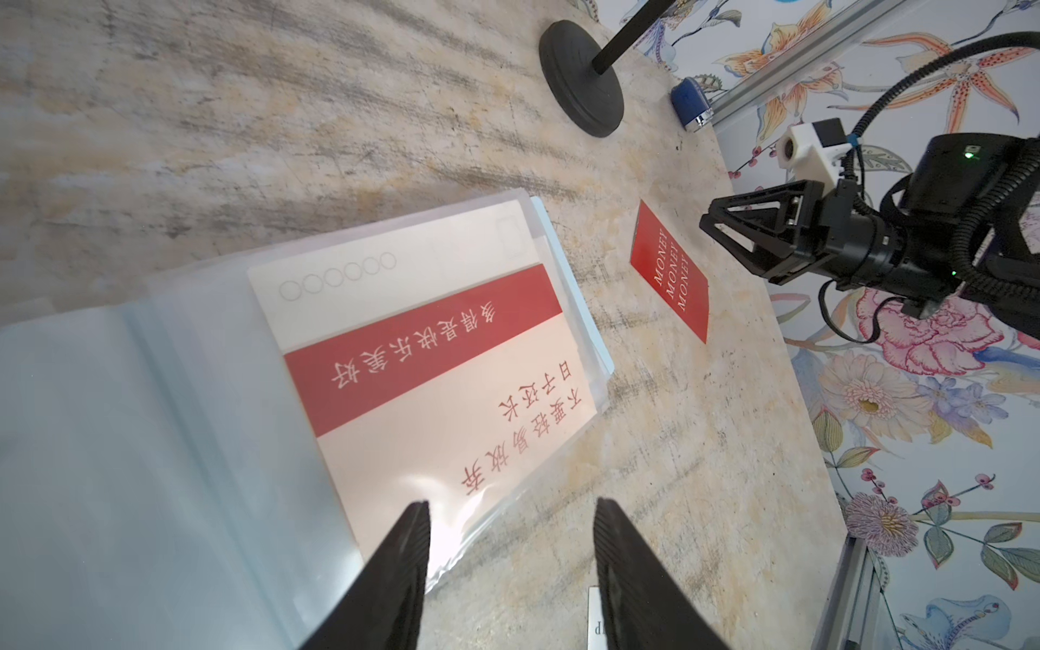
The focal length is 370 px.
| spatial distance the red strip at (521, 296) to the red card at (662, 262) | 24.7 centimeters |
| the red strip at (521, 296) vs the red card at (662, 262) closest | the red strip |
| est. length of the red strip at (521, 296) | 13.9 centimeters |
